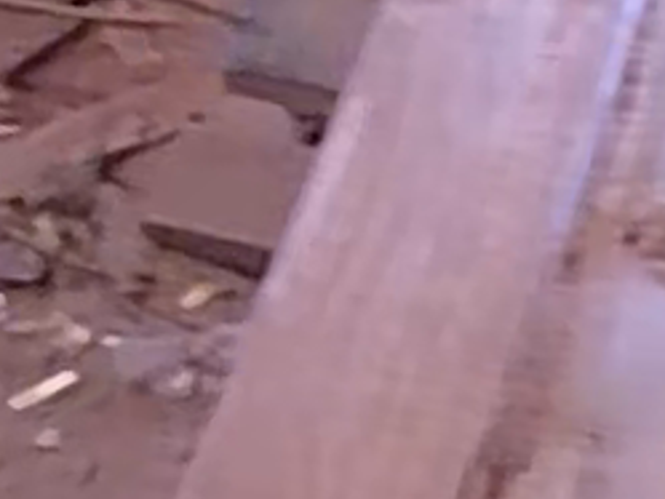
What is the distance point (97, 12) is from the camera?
77.70 inches

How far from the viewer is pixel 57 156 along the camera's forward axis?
6.154ft

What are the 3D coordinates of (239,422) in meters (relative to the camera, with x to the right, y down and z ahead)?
(-0.036, 0.067, 0.704)

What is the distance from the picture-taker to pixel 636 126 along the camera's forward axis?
2.693 feet

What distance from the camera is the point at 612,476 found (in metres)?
0.713

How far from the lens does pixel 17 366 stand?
5.646ft

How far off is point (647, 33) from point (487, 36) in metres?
0.072

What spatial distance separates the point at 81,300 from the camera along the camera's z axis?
5.798 ft

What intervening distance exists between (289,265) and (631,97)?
17.6cm

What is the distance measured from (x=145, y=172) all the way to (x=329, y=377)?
1.138 m

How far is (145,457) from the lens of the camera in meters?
1.674

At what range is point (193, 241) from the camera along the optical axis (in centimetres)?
176.3

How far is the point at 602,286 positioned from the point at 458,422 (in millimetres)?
93

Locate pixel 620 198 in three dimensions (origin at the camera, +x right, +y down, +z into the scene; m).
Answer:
(0.120, -0.021, 0.791)

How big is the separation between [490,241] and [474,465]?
4.26 inches

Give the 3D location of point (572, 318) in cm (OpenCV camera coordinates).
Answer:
(9.7, 2.8, 75.6)

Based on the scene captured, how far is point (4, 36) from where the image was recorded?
6.528 feet
